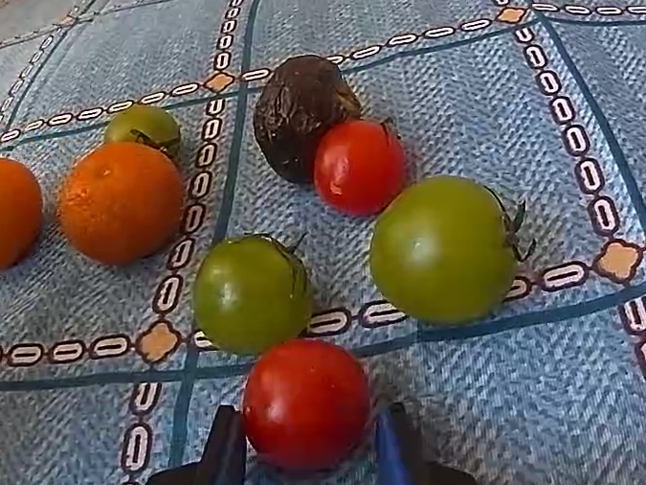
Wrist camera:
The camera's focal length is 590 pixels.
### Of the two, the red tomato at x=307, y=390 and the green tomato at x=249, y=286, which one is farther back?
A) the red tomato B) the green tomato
B

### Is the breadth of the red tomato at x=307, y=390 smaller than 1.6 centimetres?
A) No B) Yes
A

